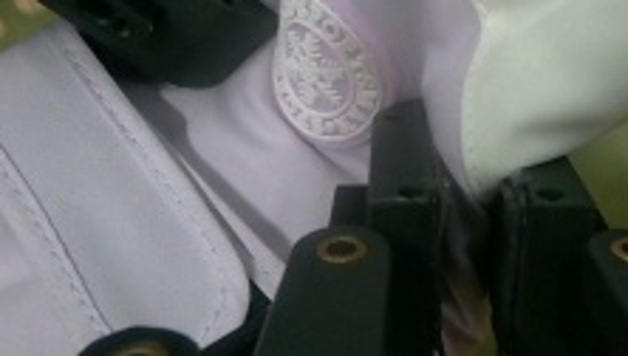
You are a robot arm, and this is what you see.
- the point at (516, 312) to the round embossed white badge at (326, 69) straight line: 51 mm
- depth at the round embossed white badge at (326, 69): 106 mm
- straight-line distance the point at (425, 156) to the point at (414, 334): 25 mm
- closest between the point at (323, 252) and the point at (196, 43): the point at (323, 252)
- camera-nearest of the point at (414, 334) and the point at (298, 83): the point at (414, 334)
